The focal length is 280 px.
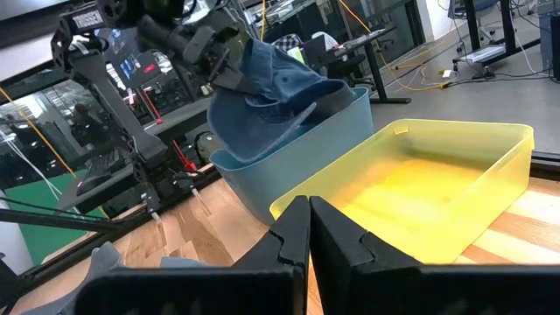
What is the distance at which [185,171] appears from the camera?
2.632 ft

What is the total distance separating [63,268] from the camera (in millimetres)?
643

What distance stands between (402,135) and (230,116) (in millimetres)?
270

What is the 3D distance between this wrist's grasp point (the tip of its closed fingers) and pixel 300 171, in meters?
0.270

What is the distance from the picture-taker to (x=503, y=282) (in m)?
0.035

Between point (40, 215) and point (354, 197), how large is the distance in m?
0.663

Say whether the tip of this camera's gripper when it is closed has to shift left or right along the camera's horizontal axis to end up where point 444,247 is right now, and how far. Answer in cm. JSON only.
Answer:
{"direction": "right", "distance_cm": 13.7}

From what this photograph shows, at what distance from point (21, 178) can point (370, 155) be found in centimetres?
417.4

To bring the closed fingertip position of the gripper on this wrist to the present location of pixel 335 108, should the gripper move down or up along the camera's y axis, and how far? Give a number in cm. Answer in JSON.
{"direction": "up", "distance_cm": 9.4}

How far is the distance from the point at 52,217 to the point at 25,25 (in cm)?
397.2

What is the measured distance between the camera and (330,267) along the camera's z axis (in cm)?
7.4

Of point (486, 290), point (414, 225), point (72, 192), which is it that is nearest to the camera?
point (486, 290)

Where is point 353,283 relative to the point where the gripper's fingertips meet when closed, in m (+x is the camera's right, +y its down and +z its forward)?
(0.003, 0.007, -0.051)

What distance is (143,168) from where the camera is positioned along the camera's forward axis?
2.182 ft

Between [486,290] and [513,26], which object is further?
[513,26]

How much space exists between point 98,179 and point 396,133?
3.506 feet

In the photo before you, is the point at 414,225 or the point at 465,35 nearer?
the point at 414,225

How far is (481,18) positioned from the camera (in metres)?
3.808

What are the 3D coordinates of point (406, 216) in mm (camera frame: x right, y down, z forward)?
(149, 71, 349)

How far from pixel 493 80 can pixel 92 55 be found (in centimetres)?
347.9

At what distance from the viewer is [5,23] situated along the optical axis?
124.65 inches

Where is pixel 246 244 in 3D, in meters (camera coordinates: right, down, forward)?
(-0.061, 0.132, 0.439)

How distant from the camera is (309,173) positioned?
389 mm

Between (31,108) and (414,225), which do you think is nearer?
(414,225)

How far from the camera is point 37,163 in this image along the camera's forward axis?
3.243 metres

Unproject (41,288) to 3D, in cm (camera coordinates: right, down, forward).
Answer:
(-52.9, 27.9, 60.8)

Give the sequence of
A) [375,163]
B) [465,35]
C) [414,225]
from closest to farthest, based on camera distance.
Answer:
[414,225], [375,163], [465,35]
